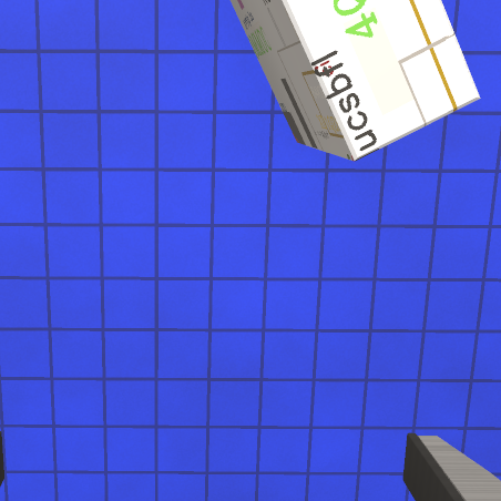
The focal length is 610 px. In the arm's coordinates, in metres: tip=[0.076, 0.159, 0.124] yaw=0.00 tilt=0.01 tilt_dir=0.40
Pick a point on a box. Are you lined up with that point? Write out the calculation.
Box: at (353, 52)
Going straight down, the gripper lands at: (184, 270)
Gap right in the picture ≈ 0.035 m
Gap up in the picture ≈ 0.068 m
Picture right, in the arm's axes = (cos(yaw), sin(yaw)) = (cos(0.00), sin(0.00)) = (1.000, 0.000)
Picture up, in the arm's axes = (-sin(yaw), cos(yaw)) = (0.000, 1.000)
Move = gap right * picture right + gap up * picture up = 0.035 * (1.000, 0.000) + 0.068 * (0.000, 1.000) = (0.035, 0.068) m
New position = tip + move = (0.076, 0.159) + (0.035, 0.068) = (0.111, 0.227) m
Distance to move = sqrt(0.035^2 + 0.068^2) = 0.076 m
Lined up (within 0.02 m)? 0.076 >= 0.02, so no
